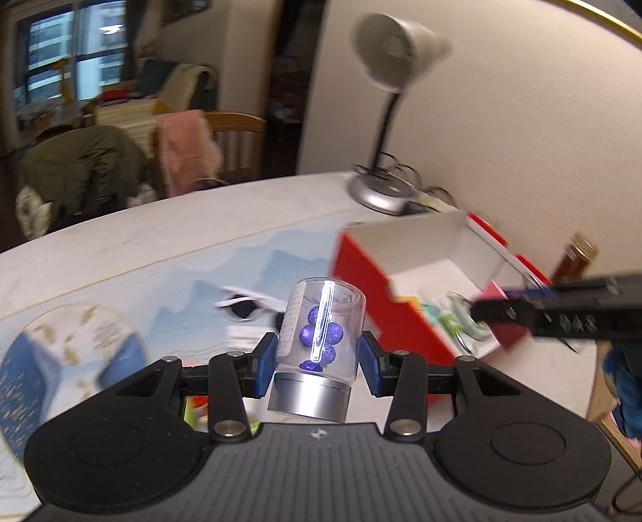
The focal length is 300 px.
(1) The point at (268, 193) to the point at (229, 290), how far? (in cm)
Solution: About 31 centimetres, straight-line.
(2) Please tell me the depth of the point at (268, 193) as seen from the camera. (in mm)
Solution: 624 millimetres or so.
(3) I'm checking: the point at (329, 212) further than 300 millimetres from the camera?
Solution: yes
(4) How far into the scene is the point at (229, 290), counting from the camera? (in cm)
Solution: That's 38 centimetres.
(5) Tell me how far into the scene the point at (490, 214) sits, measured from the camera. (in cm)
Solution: About 70 centimetres.
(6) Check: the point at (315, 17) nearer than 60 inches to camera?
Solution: no
